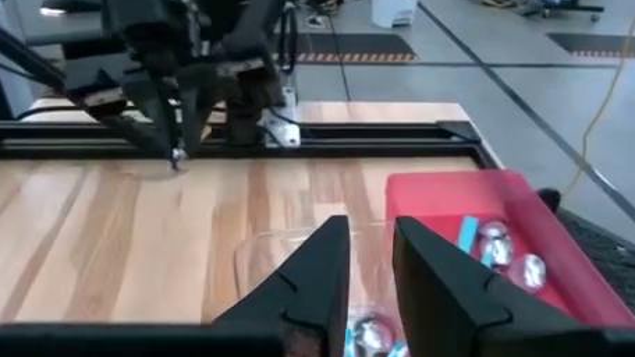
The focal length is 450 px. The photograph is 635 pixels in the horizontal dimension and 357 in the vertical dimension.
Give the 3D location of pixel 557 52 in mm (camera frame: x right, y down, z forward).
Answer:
(2012, -1056, 3663)

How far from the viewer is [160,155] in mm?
683

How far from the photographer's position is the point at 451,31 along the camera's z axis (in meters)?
3.910

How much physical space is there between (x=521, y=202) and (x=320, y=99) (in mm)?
2179

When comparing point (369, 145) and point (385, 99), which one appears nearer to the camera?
point (369, 145)

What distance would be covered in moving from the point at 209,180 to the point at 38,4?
0.675 meters

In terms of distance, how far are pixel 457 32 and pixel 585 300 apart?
380.5cm

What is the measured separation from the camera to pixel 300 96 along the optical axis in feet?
8.879

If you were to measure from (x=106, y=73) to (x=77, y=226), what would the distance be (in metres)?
0.248

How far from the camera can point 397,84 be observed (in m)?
2.969

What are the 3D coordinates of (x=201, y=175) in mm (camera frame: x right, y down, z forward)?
(-169, -5, 660)

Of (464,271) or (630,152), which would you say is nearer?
(464,271)

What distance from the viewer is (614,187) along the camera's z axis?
222.2 cm

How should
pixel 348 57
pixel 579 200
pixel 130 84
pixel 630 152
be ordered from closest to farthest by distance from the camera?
1. pixel 130 84
2. pixel 579 200
3. pixel 630 152
4. pixel 348 57

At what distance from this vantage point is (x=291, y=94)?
805 millimetres

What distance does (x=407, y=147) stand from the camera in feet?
2.347

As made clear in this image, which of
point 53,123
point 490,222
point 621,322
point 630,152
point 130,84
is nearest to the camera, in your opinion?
point 130,84

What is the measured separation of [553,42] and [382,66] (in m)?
1.775

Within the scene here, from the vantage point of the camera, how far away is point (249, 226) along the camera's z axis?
58.0 cm

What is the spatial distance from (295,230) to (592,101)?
3.115m

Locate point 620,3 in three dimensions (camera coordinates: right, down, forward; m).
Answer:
(3.416, -1.971, 4.874)

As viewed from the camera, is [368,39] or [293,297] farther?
[368,39]

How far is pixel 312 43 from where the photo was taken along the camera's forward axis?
3433 mm
